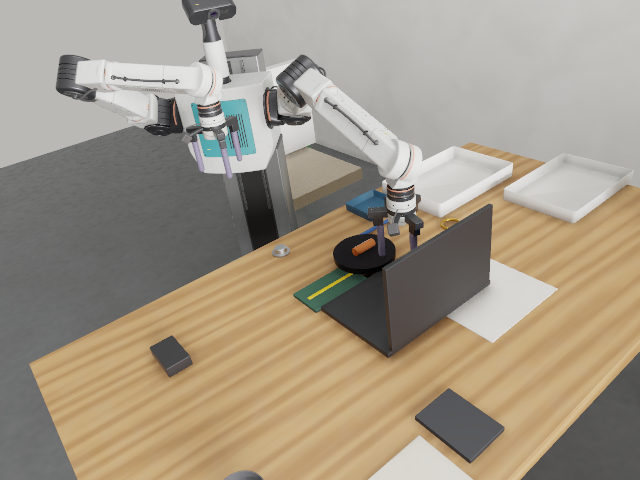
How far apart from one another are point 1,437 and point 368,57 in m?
2.871

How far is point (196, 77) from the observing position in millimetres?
1310

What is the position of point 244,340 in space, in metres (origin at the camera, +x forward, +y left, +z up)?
(1.233, 0.182, -0.242)

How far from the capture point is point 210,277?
4.842 feet

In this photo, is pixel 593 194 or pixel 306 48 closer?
pixel 593 194

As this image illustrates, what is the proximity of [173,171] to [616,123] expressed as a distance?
10.217 ft

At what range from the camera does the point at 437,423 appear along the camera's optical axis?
3.146 feet

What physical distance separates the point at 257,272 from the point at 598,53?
1.836 m

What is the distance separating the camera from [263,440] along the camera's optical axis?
98.8 cm

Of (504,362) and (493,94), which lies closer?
(504,362)

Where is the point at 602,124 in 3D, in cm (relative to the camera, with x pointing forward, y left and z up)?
(235.3, -129.9, 53.1)

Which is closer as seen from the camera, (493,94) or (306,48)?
(493,94)

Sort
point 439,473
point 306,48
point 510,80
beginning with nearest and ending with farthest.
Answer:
point 439,473, point 510,80, point 306,48

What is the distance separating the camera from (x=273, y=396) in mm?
1076

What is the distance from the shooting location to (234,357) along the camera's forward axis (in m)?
1.188

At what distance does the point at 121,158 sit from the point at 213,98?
11.568 feet

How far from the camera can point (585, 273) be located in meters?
1.291

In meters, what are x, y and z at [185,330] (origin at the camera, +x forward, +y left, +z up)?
(1.291, 0.339, -0.228)

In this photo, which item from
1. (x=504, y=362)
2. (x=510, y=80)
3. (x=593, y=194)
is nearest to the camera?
(x=504, y=362)

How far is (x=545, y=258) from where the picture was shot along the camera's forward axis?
1.363m

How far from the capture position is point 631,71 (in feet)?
7.103

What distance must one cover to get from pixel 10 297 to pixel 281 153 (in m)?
1.917

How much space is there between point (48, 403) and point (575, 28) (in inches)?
96.39
